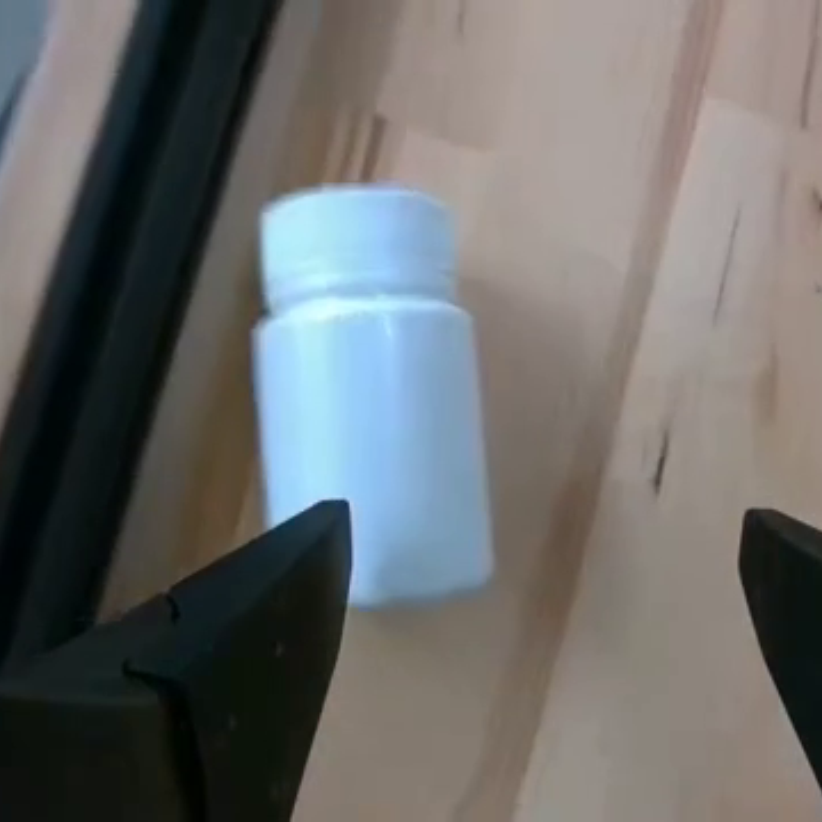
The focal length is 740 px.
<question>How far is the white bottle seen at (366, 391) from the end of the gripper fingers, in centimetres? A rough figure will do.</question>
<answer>Roughly 4 cm</answer>
